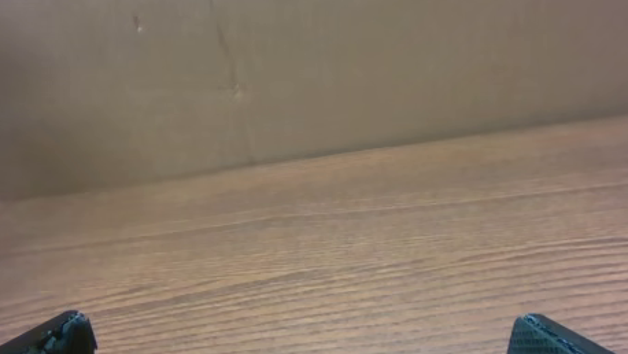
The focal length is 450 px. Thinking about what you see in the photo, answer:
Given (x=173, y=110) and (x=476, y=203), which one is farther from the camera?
(x=173, y=110)

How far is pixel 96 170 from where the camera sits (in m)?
0.663

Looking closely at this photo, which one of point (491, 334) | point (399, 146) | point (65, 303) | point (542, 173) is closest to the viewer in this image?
point (491, 334)

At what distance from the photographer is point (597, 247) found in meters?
0.378

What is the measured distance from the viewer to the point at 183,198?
1.948 ft

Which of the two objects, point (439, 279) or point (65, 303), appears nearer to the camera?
point (439, 279)

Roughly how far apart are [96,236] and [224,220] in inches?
6.48

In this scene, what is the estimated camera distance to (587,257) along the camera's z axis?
1.212 feet

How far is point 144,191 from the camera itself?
63.3cm

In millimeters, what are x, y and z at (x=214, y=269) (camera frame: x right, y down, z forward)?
(-99, 91, 437)

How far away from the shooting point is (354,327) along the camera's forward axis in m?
0.342

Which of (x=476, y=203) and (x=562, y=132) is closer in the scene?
(x=476, y=203)

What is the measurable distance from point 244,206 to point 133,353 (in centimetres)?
22.7

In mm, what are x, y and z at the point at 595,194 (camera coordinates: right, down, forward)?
(279, 17, 447)

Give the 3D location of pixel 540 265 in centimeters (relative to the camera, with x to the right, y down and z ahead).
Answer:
(18.6, 7.3, 37.0)

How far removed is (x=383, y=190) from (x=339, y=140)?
13.8 centimetres

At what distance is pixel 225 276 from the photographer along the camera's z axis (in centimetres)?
42.5

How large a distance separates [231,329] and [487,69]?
17.86 inches

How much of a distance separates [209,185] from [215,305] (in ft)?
0.835

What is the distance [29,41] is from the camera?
562mm

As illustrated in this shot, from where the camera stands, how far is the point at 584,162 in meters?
0.506

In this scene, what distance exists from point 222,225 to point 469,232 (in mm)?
267

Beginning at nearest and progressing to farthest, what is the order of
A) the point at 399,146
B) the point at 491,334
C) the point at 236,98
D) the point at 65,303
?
the point at 491,334, the point at 65,303, the point at 236,98, the point at 399,146
